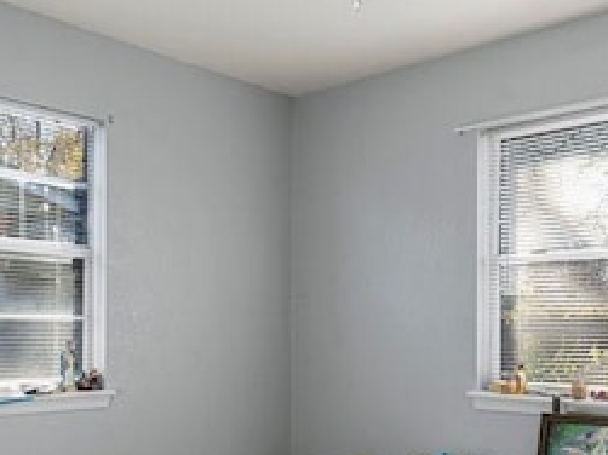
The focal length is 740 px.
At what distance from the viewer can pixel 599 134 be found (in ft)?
10.7

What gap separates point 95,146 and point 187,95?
0.59 m

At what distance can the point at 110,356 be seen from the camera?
3.62 meters

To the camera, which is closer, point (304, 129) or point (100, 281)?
point (100, 281)

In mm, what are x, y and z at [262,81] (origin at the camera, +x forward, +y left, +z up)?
(4334, 209, 797)

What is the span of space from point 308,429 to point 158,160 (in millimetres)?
1708

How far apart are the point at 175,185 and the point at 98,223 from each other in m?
0.47

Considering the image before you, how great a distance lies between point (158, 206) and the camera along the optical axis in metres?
3.89

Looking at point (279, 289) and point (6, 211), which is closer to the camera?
point (6, 211)

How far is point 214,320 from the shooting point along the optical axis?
405 centimetres

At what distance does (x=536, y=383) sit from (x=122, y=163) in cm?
226

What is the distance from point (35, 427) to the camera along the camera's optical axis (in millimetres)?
3346

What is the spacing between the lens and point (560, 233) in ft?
10.9

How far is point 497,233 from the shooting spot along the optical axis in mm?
3572

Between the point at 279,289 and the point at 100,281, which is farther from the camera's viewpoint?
the point at 279,289

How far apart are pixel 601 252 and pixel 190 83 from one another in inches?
89.9

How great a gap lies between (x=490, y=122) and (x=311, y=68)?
41.5 inches

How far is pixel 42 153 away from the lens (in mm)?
3619

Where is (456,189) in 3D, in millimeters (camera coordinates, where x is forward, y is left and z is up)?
(3670, -770, 178)

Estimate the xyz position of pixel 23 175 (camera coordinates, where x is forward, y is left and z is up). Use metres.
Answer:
(3.55, 1.25, 0.21)

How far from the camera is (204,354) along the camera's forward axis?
157 inches
